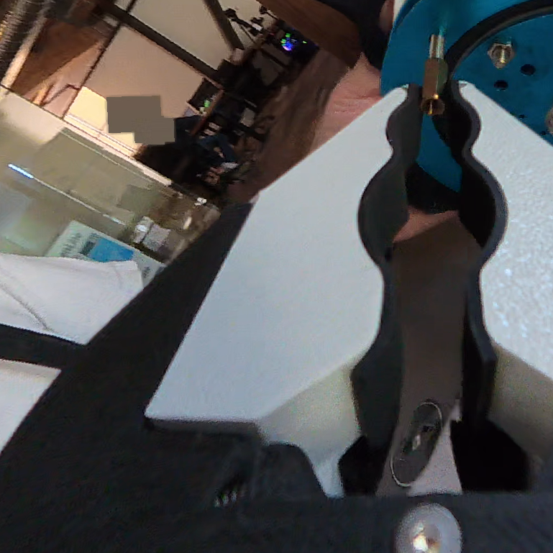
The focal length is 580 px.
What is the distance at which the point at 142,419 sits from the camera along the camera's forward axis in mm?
76

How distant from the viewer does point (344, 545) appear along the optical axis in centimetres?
5.7

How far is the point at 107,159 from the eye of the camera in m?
3.550

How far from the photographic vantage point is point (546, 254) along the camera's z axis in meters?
0.079

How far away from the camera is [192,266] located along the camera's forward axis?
0.092m

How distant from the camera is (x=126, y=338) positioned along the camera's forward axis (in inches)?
3.34

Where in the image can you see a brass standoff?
(433, 73)

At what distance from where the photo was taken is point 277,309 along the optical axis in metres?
0.083
